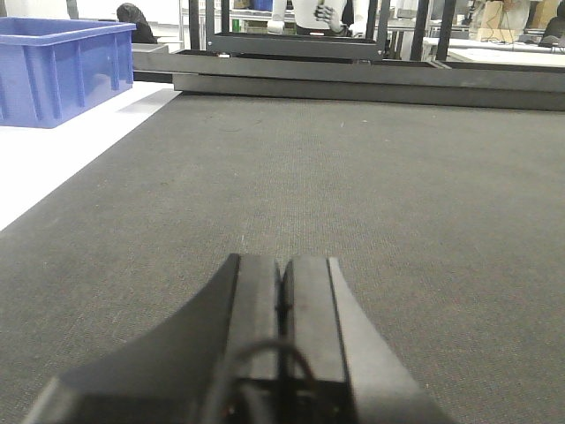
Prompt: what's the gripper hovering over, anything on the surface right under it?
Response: a bare, flat surface, nothing on it

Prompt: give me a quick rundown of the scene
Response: Wrist-cam view with the gripper at the bottom edge, blurry, over a wide empty surface. Along the far edge there's a dark metal frame, with a plastic container off to the left. Behind that is more workspace with some white equipment and dark objects, partly cut off by the top of the frame.

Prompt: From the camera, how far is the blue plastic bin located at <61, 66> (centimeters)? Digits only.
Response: 82.0

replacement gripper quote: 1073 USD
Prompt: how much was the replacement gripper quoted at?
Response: It was quoted at 1073 USD.

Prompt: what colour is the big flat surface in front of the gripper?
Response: It's a dark brownish grey.

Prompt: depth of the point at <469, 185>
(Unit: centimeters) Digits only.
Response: 57.3

